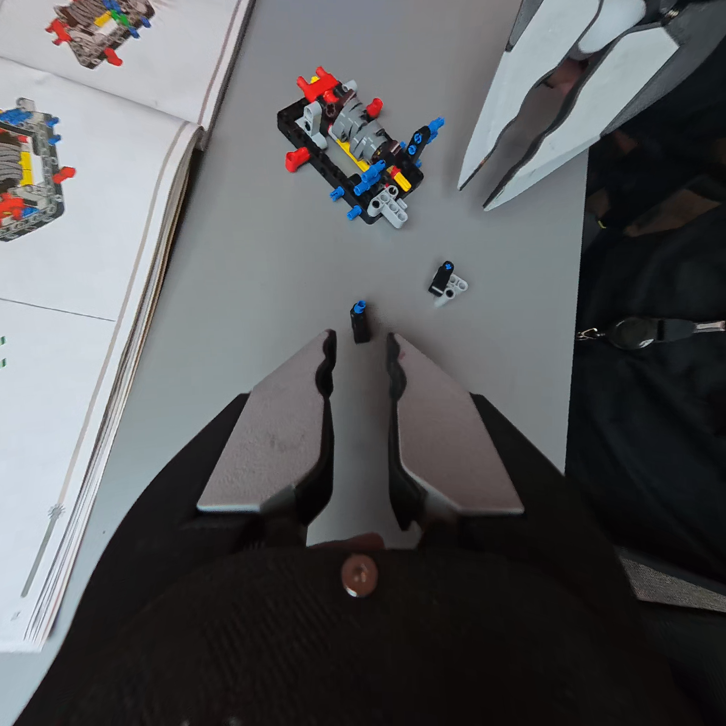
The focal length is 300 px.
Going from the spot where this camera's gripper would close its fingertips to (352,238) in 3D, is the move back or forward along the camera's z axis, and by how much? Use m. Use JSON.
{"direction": "forward", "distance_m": 0.046}

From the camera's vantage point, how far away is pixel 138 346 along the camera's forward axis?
15.5cm

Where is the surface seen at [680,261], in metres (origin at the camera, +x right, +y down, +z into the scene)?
(0.268, -0.086, 0.257)

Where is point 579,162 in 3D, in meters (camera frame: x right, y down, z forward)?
(0.187, -0.173, 0.263)

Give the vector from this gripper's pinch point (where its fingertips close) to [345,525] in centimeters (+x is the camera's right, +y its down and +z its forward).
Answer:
(-0.9, 10.2, 1.1)

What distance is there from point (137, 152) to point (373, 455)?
0.678 ft

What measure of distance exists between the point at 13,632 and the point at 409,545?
173 millimetres

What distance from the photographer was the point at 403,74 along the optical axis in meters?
0.235

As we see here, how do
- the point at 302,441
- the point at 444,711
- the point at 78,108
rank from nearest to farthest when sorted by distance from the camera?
the point at 444,711, the point at 302,441, the point at 78,108

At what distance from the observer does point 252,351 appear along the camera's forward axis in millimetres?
169

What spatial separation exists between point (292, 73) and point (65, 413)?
25.1 centimetres

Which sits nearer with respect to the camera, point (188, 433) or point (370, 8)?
point (188, 433)

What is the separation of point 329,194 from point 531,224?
157 mm

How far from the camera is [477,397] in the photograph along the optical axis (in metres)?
0.094

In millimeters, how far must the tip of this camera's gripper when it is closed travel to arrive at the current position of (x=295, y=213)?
98

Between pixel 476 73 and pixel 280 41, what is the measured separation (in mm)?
159

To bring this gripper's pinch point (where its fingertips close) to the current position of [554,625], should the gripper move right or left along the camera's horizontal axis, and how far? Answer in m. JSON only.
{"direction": "right", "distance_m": 0.028}

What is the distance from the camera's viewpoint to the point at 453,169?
0.228 m

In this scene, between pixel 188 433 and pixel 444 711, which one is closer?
pixel 444 711

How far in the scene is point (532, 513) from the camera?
6.3cm

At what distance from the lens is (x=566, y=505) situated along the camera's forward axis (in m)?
0.064

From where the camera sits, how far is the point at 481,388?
0.199 m

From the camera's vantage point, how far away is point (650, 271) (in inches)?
10.58

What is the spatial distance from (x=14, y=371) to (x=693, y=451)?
41.4 centimetres

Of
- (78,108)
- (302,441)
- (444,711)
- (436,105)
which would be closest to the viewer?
(444,711)

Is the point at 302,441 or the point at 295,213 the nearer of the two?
the point at 302,441

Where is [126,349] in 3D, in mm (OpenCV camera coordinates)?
(-116, -6, 149)
